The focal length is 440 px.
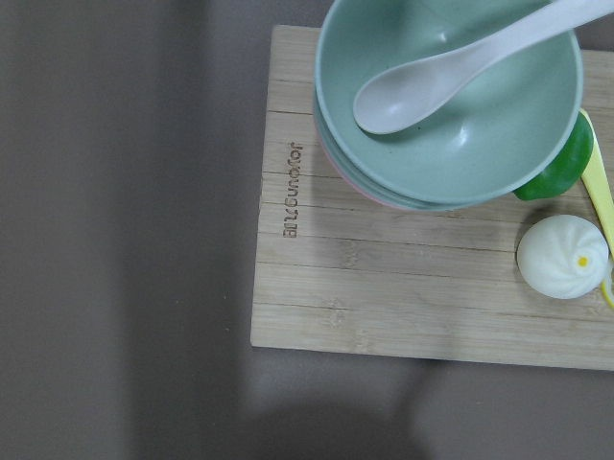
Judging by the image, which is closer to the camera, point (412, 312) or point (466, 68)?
point (466, 68)

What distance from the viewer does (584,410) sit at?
343 mm

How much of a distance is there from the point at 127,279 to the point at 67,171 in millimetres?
95

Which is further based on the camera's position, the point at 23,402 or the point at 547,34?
the point at 23,402

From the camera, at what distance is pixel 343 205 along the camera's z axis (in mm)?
326

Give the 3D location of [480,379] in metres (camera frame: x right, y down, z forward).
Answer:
(0.133, 0.117, 0.343)

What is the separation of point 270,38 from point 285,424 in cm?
29.6

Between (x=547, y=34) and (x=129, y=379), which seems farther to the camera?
(x=129, y=379)

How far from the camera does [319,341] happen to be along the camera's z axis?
0.33m

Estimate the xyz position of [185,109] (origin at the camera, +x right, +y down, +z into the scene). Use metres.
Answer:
(-0.093, -0.090, 0.337)

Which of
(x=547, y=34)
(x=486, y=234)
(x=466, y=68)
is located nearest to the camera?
(x=547, y=34)

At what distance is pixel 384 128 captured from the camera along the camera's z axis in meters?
0.26

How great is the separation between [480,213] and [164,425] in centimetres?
29.1

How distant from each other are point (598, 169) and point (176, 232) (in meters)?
0.32

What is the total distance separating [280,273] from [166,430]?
0.15 metres

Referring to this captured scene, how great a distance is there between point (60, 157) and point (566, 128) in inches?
13.37

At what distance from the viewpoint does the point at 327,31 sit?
22.2 cm

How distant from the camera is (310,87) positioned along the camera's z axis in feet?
1.06

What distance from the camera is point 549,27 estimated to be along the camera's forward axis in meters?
0.22

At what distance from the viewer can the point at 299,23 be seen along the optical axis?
0.33 m

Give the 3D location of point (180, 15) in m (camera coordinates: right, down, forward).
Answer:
(-0.096, -0.161, 0.335)

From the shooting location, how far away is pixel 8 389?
34.6 cm

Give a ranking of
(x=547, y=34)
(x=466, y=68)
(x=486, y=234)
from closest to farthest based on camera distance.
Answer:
(x=547, y=34) → (x=466, y=68) → (x=486, y=234)
